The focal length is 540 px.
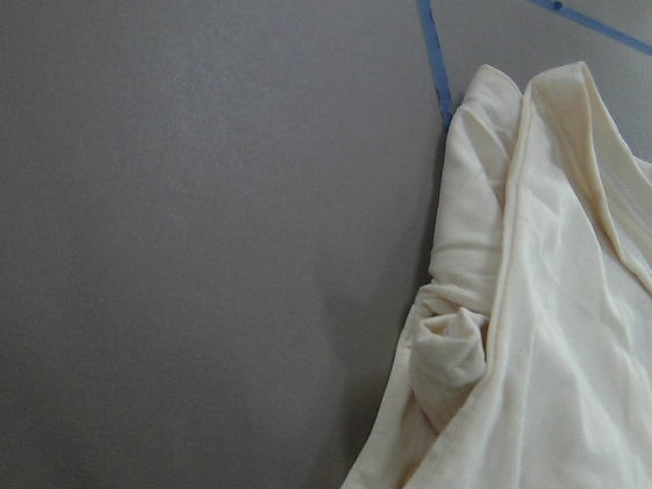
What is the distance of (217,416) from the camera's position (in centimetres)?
15.5

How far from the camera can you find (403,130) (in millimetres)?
238

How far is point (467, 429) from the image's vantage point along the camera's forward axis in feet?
0.510

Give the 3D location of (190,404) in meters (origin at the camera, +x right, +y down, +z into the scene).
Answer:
(-0.039, 0.046, 0.152)

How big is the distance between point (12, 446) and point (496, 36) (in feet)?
0.969

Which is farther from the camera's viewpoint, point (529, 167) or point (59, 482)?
point (529, 167)

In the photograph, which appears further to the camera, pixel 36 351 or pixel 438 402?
pixel 438 402

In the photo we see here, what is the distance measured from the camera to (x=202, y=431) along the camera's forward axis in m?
0.152

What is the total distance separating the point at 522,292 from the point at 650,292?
14.2 centimetres

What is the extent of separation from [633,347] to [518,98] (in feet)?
0.432

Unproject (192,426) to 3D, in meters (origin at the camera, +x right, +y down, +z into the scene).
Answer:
(-0.038, 0.051, 0.151)

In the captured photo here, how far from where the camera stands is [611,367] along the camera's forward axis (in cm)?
23.8

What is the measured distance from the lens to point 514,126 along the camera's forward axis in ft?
0.820

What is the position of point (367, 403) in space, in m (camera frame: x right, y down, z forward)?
(0.014, 0.054, 0.183)

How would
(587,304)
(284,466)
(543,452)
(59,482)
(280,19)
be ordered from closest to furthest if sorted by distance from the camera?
1. (59,482)
2. (284,466)
3. (543,452)
4. (280,19)
5. (587,304)

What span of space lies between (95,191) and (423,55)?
17.2cm

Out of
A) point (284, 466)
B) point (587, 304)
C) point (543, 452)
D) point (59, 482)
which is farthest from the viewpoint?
point (587, 304)

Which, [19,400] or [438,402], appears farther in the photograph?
[438,402]

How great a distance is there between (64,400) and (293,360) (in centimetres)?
6.7

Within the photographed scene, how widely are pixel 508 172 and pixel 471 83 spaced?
0.184 feet

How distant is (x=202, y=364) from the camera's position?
158 mm

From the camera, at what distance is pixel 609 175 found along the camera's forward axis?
0.947ft

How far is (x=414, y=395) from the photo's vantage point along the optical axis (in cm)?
18.0
